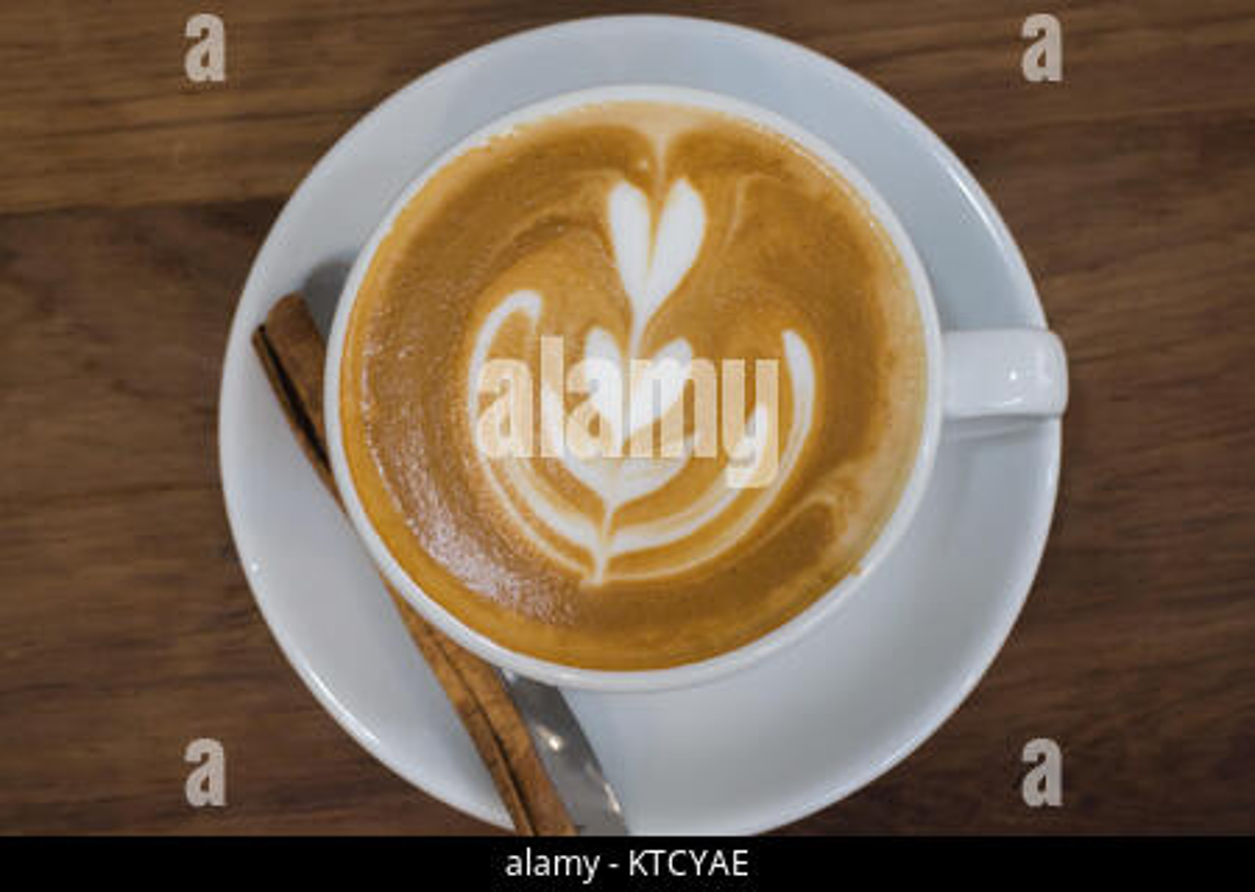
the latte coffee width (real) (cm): 9.7
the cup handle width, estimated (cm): 1.4
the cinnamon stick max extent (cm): 10.7
